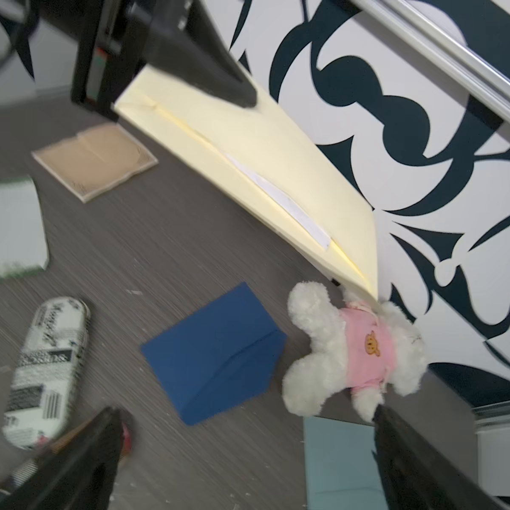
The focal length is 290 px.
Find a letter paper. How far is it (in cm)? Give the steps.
Position in the image: (280, 199)
Edge pixels: (246, 166), (329, 244)
Size in the image = √((329 - 246)² + (244 - 166)²) = 114 px
Actual size ≈ 7.5 cm
Distance = focal length × actual size / size in the image = 290 × 7.5 / 114 = 19.1 cm
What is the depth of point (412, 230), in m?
0.539
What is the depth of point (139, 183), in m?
0.555
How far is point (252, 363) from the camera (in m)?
0.460
